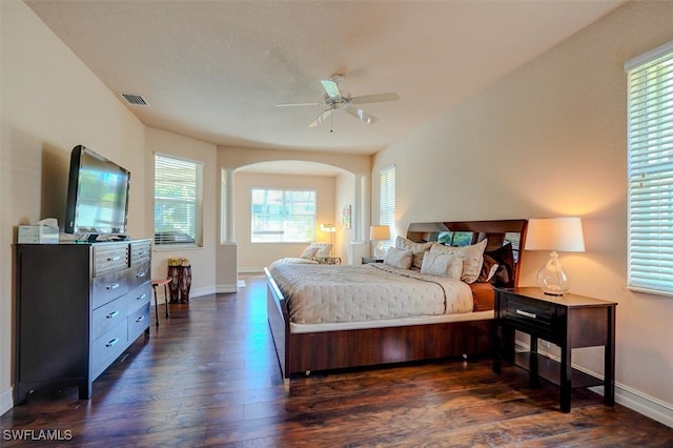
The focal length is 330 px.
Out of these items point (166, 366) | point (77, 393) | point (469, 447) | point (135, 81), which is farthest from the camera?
point (135, 81)

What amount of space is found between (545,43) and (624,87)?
2.55ft

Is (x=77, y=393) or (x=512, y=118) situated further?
(x=512, y=118)

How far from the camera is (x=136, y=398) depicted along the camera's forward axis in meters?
2.32

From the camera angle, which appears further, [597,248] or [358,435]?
[597,248]

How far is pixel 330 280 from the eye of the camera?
9.93 ft

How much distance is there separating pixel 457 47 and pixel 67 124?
3.42m

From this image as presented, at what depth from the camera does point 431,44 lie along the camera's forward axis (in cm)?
273

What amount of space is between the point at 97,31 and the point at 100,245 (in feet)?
5.51

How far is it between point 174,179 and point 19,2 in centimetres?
333

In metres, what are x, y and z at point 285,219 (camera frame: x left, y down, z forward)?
(1.45, -0.13, 9.41)

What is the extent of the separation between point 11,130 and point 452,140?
166 inches

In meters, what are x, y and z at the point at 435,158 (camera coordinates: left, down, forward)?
(-1.39, -0.92, 4.61)

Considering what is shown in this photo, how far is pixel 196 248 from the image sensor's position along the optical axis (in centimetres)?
571

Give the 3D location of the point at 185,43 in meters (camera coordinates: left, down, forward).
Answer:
(1.25, -1.49, 2.73)

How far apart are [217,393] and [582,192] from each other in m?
3.17

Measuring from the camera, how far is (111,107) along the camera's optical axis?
381 cm

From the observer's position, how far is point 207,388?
2.47 metres

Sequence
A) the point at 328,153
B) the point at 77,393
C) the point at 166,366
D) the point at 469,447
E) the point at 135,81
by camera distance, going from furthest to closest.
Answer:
the point at 328,153
the point at 135,81
the point at 166,366
the point at 77,393
the point at 469,447

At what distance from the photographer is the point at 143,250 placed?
3.47m

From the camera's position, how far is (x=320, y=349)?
2.66 meters

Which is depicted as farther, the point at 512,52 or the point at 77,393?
the point at 512,52

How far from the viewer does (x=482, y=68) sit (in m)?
3.18
